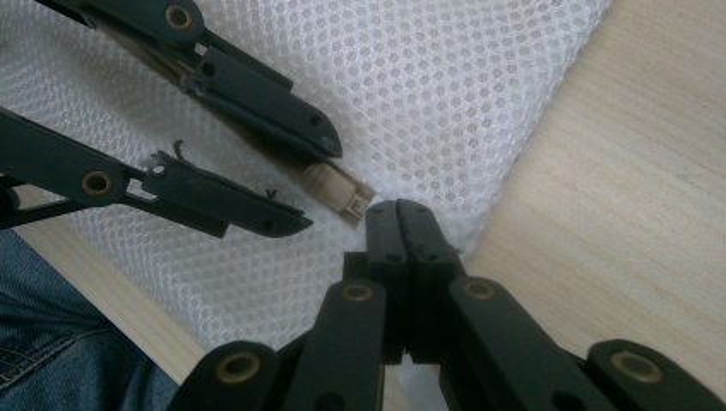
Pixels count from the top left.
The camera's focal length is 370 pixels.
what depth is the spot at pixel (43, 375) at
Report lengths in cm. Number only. 20.9
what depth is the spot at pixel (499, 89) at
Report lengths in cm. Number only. 10.6
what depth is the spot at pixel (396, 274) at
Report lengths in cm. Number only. 6.9
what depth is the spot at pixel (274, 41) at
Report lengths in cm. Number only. 12.1
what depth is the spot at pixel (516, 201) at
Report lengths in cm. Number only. 10.9
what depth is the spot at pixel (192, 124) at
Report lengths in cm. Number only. 12.5
